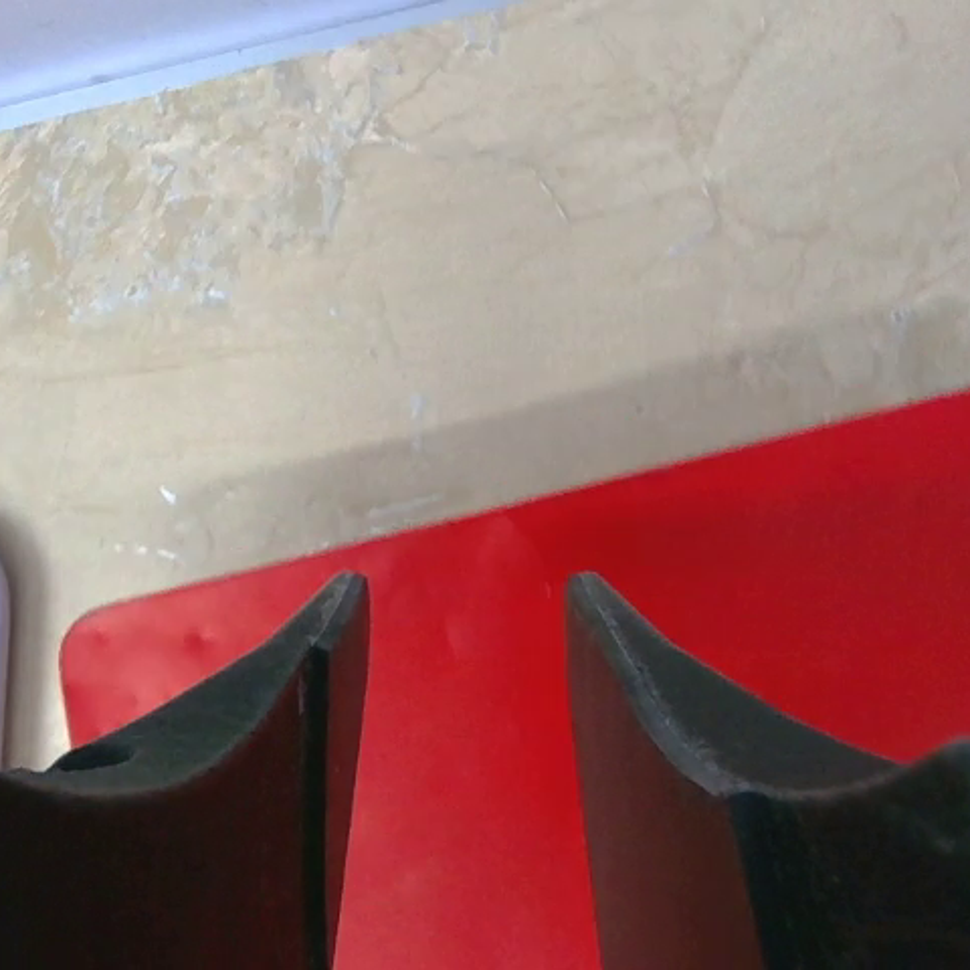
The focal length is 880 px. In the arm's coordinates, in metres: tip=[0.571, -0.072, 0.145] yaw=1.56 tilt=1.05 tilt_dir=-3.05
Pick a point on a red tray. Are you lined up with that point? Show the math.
Red tray: at (878, 560)
Where the gripper would land if it went straight down: (509, 598)
Gap right in the image: about 0.082 m
Gap up in the image: about 0.008 m
Image right, in the arm's axes = (cos(yaw), sin(yaw)) = (cos(1.56), sin(1.56)) = (0.011, 1.000)
Image up, in the arm's axes = (-sin(yaw), cos(yaw)) = (-1.000, 0.011)
Move = gap right * image right + gap up * image up = 0.082 * (0.011, 1.000) + 0.008 * (-1.000, 0.011) = (-0.007, 0.082) m
Target = tip + move = (0.571, -0.072) + (-0.007, 0.082) = (0.564, 0.010) m
Length of the move = sqrt((-0.007)^2 + 0.082^2) = 0.082 m
Lined up (within 0.02 m)? 0.082 >= 0.02, so no
